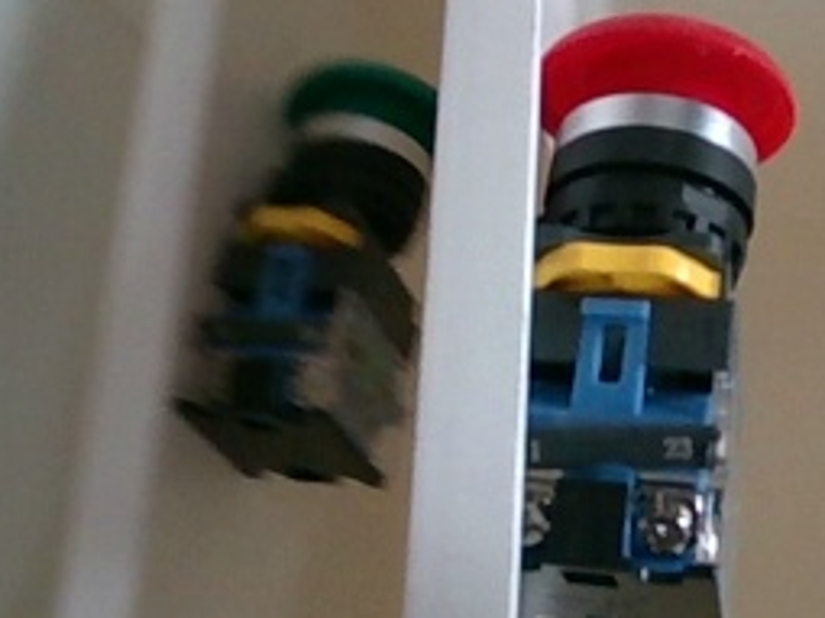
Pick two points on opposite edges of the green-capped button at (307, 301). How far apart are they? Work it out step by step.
Actual size ≈ 7.9 cm
Edges: (279, 474), (348, 63)
Apparent size = √((348 − 279)² + (474 − 63)²) = 417 px
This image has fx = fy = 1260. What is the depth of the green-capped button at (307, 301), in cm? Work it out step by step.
Distance from the camera = focal length × actual size ÷ apparent size = 1260 × 7.9 ÷ 417 = 23.9 cm
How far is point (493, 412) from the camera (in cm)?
13.8
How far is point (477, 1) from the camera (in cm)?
15.4
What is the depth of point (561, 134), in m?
0.186
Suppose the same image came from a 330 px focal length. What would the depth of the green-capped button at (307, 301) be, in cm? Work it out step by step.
Distance from the camera = focal length × actual size ÷ apparent size = 330 × 7.9 ÷ 417 = 6.3 cm
